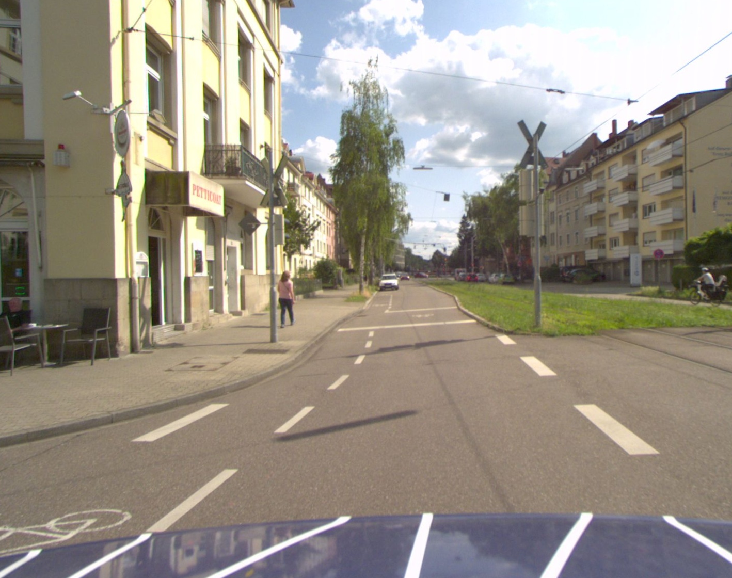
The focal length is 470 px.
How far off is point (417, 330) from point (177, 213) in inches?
285

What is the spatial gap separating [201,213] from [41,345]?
405 centimetres

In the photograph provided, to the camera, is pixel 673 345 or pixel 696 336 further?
pixel 696 336

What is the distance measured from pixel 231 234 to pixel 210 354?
7011 mm

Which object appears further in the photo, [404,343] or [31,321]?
[404,343]

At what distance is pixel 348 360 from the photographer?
32.8 ft

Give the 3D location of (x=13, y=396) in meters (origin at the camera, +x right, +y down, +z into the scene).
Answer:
(-5.18, 1.60, 7.89)

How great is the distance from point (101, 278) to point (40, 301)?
4.02 ft

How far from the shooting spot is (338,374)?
8637mm

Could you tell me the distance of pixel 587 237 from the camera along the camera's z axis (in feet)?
195

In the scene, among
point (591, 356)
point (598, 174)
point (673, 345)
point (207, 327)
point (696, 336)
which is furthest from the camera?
point (598, 174)

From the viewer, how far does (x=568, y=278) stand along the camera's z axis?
50334 millimetres

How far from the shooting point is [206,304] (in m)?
14.2

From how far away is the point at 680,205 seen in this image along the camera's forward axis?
39.2 m

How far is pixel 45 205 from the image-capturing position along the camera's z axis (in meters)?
9.86

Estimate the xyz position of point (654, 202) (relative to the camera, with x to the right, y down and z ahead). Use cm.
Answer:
(2847, -848, 4241)

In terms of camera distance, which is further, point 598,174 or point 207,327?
point 598,174

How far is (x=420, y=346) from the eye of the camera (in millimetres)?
11132

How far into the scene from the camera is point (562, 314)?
51.4 ft

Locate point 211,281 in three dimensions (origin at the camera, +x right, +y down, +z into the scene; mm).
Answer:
(-4747, -257, 15816)

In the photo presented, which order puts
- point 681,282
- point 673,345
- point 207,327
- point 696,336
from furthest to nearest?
point 681,282 → point 207,327 → point 696,336 → point 673,345

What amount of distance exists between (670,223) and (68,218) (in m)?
45.5

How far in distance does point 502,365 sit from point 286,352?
4984 millimetres
